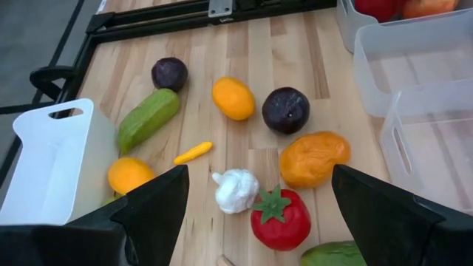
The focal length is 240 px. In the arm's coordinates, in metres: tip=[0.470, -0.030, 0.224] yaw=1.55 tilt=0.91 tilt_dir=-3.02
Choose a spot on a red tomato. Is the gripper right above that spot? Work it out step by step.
Red tomato: pixel (281, 220)
Going straight down, the gripper lands at: (276, 235)
Offset right in the picture: about 0.007 m
Offset up in the picture: about 0.014 m
Picture right, in the arm's axes = (cos(yaw), sin(yaw)) = (cos(1.55), sin(1.55)) = (0.021, 1.000)
Picture up, in the arm's axes = (-sin(yaw), cos(yaw)) = (-1.000, 0.021)
Move = offset right * picture right + offset up * picture up = 0.007 * (0.021, 1.000) + 0.014 * (-1.000, 0.021) = (-0.014, 0.007) m
New position = tip + move = (0.470, -0.030) + (-0.014, 0.007) = (0.456, -0.023) m
Distance to move = sqrt((-0.014)^2 + 0.007^2) = 0.016 m
Lined up (within 0.02 m)? 0.016 < 0.02, so yes
